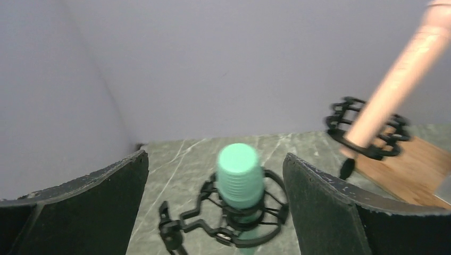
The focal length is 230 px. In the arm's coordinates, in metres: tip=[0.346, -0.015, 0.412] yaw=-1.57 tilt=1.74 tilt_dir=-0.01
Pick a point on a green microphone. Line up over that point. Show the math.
Green microphone: at (240, 175)
Where the gripper would land: (226, 233)
Gap right in the picture ≈ 0.015 m
Gap up in the picture ≈ 0.019 m
Picture right, in the arm's axes = (cos(yaw), sin(yaw)) = (cos(-1.57), sin(-1.57)) = (0.001, -1.000)
Picture up, in the arm's axes = (-sin(yaw), cos(yaw)) = (1.000, 0.001)
Move = gap right × picture right + gap up × picture up = 0.015 × (0.001, -1.000) + 0.019 × (1.000, 0.001) = (0.019, -0.015) m
Target = tip + move = (0.346, -0.015) + (0.019, -0.015) = (0.365, -0.030) m
Distance to move = √(0.019² + (-0.015)²) = 0.024 m
Lined up already (within 0.02 m)? 0.024 ≥ 0.02, so no
